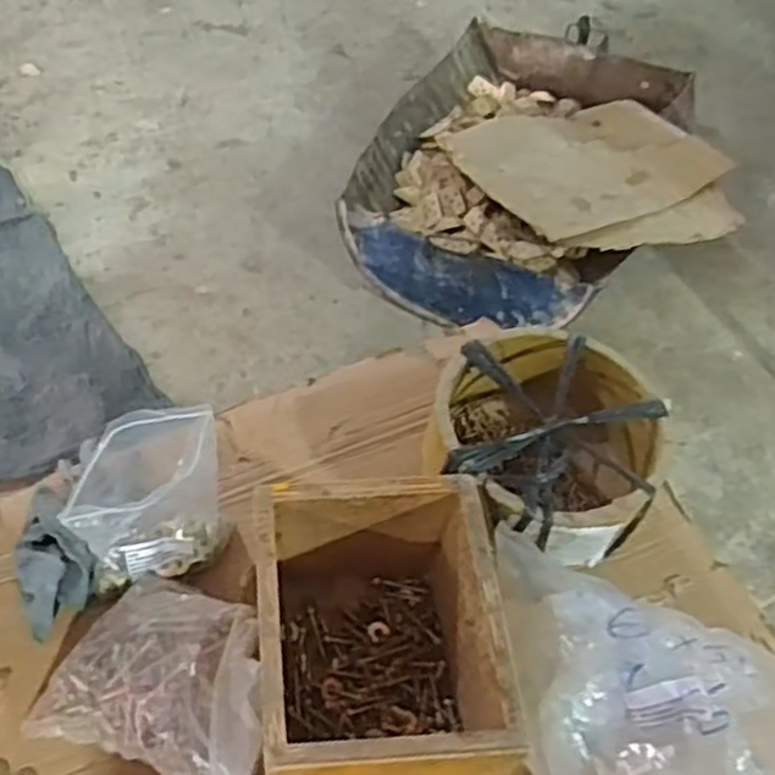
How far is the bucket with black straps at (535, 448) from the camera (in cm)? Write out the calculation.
Endpoints: (446, 367), (655, 499)
Physical size ~ 23.8 cm
Apparent size = sqrt((655 - 446)**2 + (499 - 367)**2) = 247 px
Focal length ~ 850 px
Distance = focal length * physical size / apparent size = 850 * 23.8 / 247 = 81.9 cm
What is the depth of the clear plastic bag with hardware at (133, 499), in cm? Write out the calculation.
Endpoints: (136, 412), (135, 581)
Physical size ~ 14.7 cm
Apparent size = sqrt((136 - 135)**2 + (581 - 412)**2) = 169 px
Distance = focal length * physical size / apparent size = 850 * 14.7 / 169 = 73.9 cm
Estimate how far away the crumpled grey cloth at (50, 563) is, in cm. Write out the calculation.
Endpoints: (46, 486), (38, 641)
Physical size ~ 14.2 cm
Apparent size = sqrt((46 - 38)**2 + (641 - 486)**2) = 155 px
Distance = focal length * physical size / apparent size = 850 * 14.2 / 155 = 77.9 cm
